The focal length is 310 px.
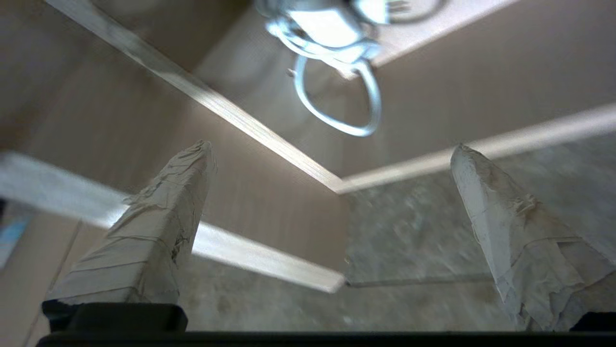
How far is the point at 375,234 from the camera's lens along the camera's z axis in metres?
0.360

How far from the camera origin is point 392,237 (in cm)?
34.6

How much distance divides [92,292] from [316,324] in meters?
0.340

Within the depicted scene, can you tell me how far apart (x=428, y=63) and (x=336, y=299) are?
270mm

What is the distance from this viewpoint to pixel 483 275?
0.914 feet

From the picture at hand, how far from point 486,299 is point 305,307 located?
0.665ft

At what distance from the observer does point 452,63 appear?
0.272 meters

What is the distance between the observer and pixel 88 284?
0.066m

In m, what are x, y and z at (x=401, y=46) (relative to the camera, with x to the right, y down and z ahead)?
(0.089, -0.126, 0.304)

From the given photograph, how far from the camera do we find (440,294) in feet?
0.962

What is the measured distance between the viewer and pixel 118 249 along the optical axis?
74 millimetres

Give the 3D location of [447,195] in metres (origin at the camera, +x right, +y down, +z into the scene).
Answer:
(0.144, 0.022, 0.326)

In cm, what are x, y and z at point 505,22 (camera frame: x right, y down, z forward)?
(15.8, -12.3, 25.0)

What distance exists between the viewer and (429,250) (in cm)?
31.5

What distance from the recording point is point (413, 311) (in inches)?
11.89
